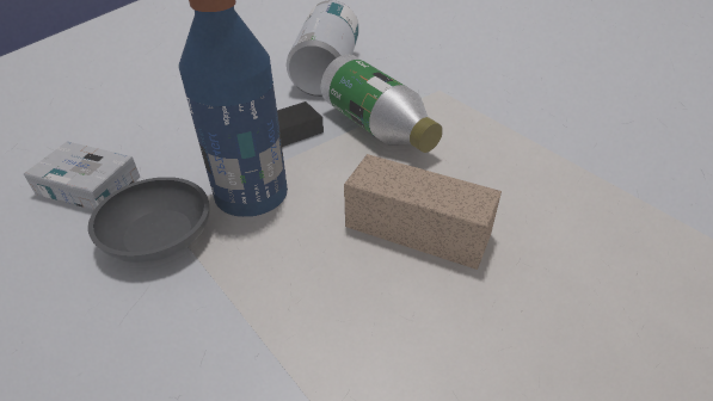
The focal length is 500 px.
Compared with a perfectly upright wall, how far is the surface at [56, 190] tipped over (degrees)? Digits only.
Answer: 0
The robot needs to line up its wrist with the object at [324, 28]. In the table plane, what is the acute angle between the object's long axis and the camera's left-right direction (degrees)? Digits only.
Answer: 82
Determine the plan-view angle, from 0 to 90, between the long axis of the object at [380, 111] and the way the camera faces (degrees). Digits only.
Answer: 37
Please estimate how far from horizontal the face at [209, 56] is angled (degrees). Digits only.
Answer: 61
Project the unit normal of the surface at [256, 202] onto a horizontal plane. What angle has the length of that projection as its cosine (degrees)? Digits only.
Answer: 1
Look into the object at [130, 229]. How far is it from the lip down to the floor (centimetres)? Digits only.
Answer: 2
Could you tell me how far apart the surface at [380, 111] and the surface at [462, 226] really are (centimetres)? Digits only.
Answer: 16
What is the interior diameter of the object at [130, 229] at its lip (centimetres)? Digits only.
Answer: 8
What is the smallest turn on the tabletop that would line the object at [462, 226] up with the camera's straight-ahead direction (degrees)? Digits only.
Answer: 64
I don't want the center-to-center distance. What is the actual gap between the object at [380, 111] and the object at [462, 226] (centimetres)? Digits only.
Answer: 6
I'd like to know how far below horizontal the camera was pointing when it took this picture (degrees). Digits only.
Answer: 42
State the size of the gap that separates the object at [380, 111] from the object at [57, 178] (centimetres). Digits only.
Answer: 20
